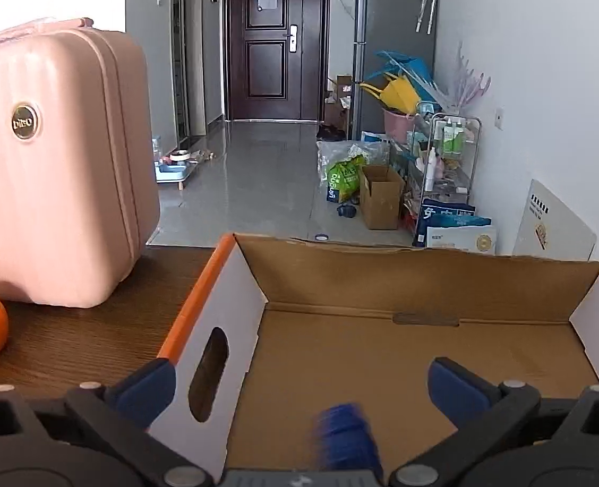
Out of the open cardboard box at (411, 282) and the spot at pixel (138, 35), which is closer in?

The open cardboard box at (411, 282)

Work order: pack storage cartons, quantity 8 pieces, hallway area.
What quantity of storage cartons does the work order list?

8 pieces

Is the spot at pixel (583, 257) farther from the camera than the dark wooden table at (93, 324), or is it the other way around?

The spot at pixel (583, 257)

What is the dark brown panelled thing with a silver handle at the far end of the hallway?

It is a closed door.

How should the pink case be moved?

Lift it by its top handle

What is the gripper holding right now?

Nothing, it looks open

